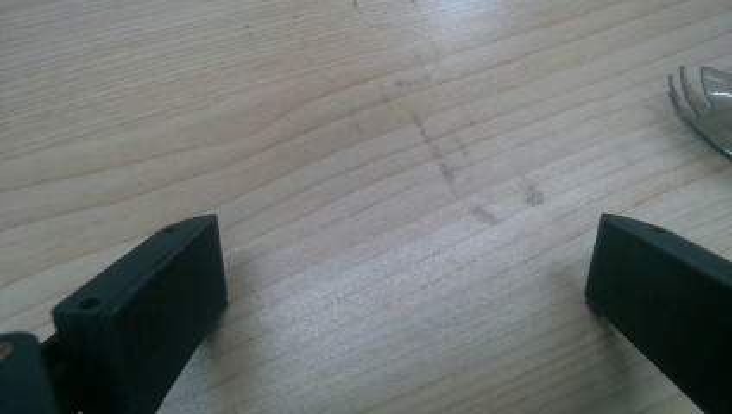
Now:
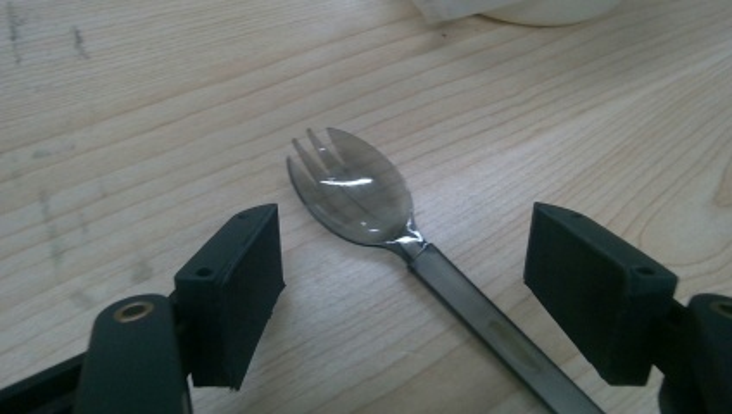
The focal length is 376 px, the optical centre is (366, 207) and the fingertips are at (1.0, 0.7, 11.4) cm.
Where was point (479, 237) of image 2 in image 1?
out of view
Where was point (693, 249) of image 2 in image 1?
out of view
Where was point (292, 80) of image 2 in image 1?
[620, 27]
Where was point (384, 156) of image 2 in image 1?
out of view
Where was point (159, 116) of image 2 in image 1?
[499, 55]
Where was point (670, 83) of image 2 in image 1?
out of view
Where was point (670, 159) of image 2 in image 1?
out of view
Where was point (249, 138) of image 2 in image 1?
[595, 79]
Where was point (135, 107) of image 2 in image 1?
[473, 46]
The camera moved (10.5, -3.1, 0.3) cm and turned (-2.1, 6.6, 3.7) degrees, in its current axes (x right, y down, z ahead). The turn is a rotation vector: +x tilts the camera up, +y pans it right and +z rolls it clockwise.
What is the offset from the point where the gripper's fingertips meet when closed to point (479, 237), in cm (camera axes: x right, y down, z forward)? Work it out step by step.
Same point in image 1: out of view, so can't triangulate
Depth ≈ 12.8 cm
Right of the camera = (x − centre x) × depth ÷ focal length = (479 − 366) × 12.8 ÷ 376 = 3.8 cm
Down from the camera = (y − centre y) × depth ÷ focal length = (237 − 207) × 12.8 ÷ 376 = 1.0 cm
From the fingertips = (right, down, depth) − fingertips = (3.8, 1.0, 12.8) − (1.0, 0.7, 11.4) = (2.8, 0.3, 1.4) cm
If I closed now, would that point be between the fingertips? maybe
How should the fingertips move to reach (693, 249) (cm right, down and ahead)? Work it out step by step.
Same point in image 1: out of view, so can't triangulate
Depth ≈ 13.4 cm
Right of the camera = (x − centre x) × depth ÷ focal length = (693 − 366) × 13.4 ÷ 376 = 11.7 cm
Down from the camera = (y − centre y) × depth ÷ focal length = (249 − 207) × 13.4 ÷ 376 = 1.5 cm
From the fingertips = (right, down, depth) − fingertips = (11.7, 1.5, 13.4) − (1.0, 0.7, 11.4) = (10.7, 0.8, 2.0) cm
If I closed now, would that point be between the fingertips? no
